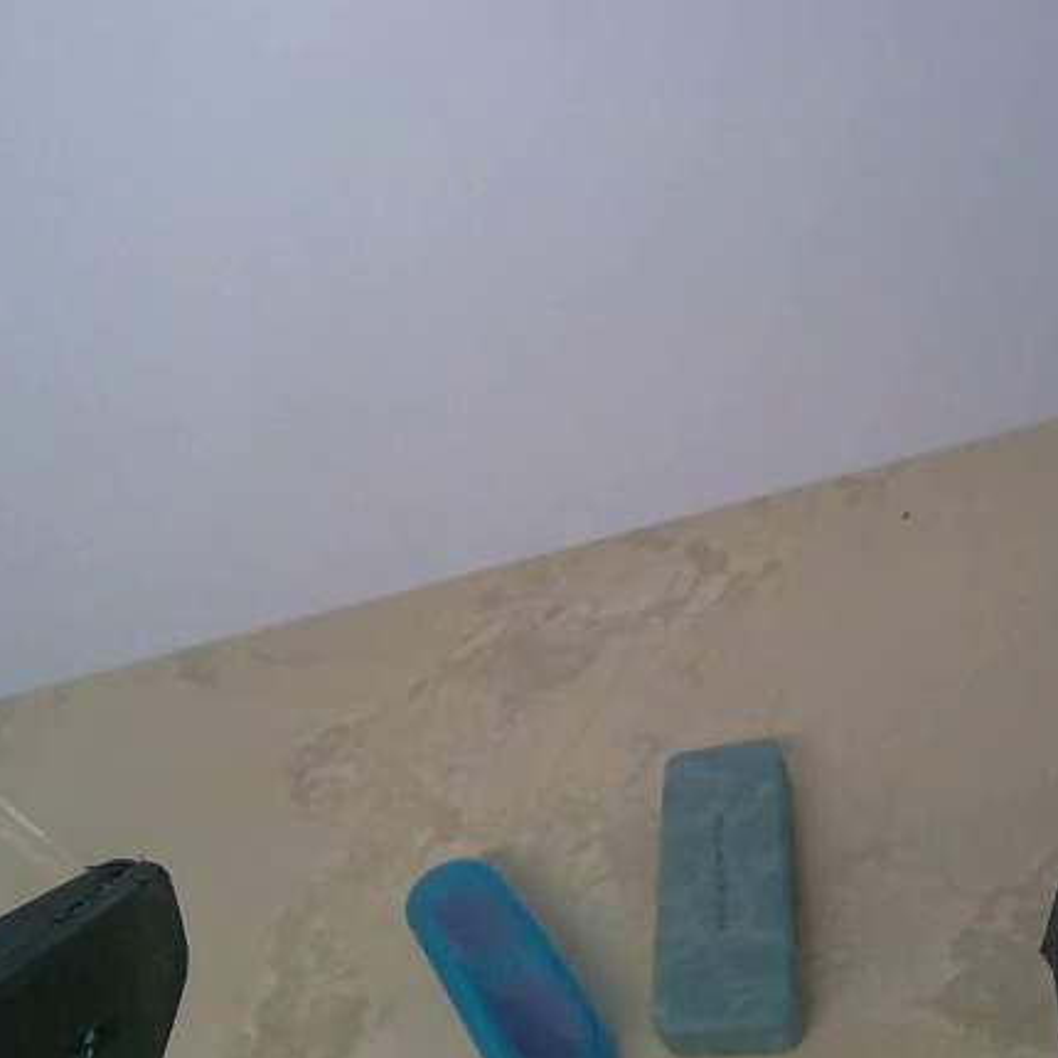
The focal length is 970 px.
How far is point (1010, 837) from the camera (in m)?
0.481
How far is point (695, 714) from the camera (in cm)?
61.3
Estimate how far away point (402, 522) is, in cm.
78.5
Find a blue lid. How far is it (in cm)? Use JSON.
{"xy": [537, 1032], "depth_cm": 45.2}
